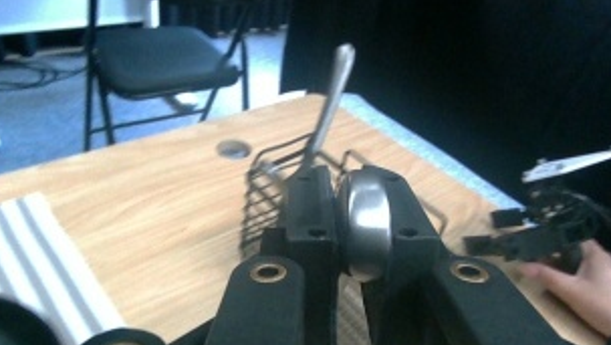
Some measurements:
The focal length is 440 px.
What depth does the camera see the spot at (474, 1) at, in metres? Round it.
1.37 metres
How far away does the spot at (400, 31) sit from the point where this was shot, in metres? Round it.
1.61 metres
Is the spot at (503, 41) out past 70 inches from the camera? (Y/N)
N
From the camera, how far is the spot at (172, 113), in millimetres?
1785 millimetres
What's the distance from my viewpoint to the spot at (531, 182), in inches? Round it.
18 inches
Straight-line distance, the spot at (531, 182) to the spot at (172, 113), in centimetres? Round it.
155 centimetres
